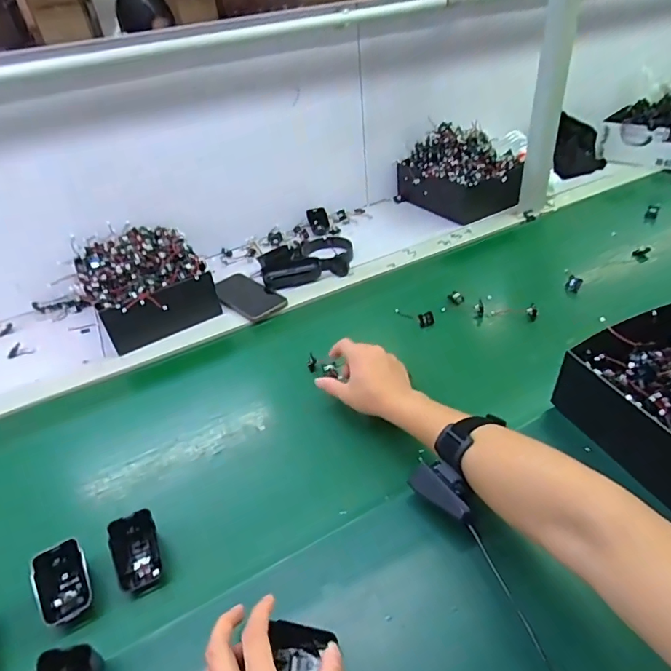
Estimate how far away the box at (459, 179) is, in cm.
105.0
